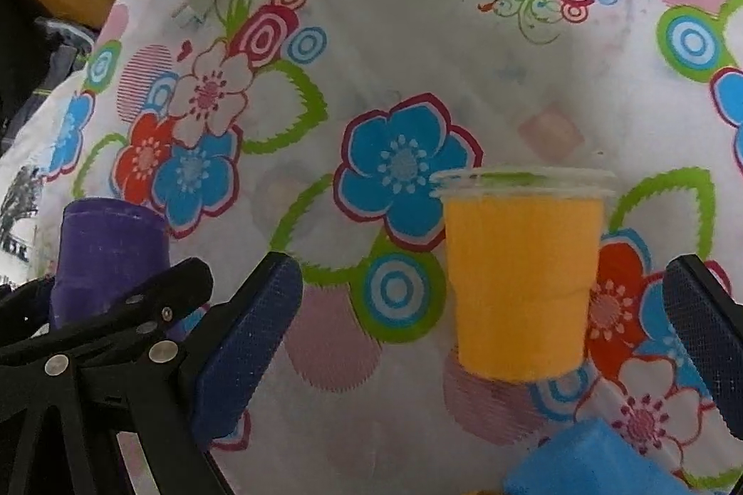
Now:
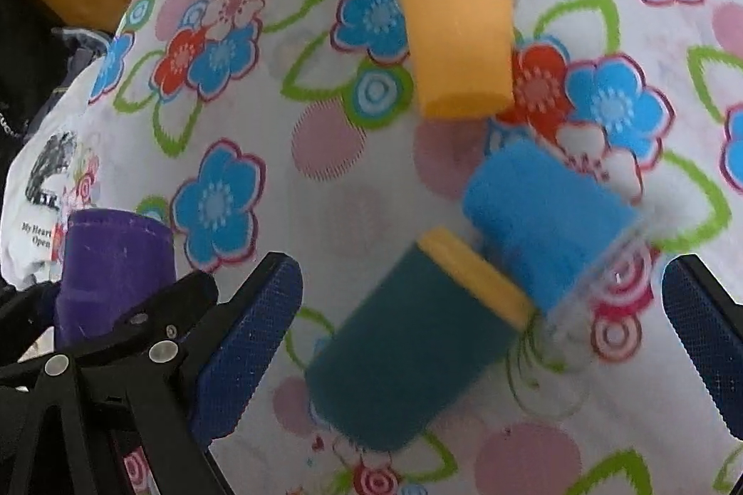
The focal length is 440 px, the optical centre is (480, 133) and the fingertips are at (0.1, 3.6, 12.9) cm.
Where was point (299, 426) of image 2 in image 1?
out of view
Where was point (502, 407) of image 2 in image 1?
out of view
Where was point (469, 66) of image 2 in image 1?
[526, 340]
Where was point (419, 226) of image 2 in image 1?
[449, 471]
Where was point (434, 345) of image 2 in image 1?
out of view
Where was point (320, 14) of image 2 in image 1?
[321, 144]
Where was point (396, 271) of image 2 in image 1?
out of view
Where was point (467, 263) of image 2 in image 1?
out of view
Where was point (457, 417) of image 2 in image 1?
out of view
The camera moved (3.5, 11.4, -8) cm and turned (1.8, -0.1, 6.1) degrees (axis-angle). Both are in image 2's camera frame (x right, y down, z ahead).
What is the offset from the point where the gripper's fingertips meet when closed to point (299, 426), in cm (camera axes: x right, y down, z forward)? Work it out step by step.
In image 1: out of view, so can't triangulate
Depth ≈ 20.1 cm
Right of the camera ≈ -10.7 cm
Down from the camera ≈ 17.3 cm
Offset = (right, down, depth) − fingertips = (-10.7, 17.3, 20.1) − (0.1, 3.6, 12.9) = (-10.8, 13.7, 7.2) cm
Between the fingers? no
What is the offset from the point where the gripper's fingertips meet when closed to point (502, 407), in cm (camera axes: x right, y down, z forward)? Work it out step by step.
In image 1: out of view, so can't triangulate
Depth ≈ 20.2 cm
Right of the camera ≈ 1.2 cm
Down from the camera ≈ 14.7 cm
Offset = (right, down, depth) − fingertips = (1.2, 14.7, 20.2) − (0.1, 3.6, 12.9) = (1.1, 11.1, 7.3) cm
Between the fingers? no
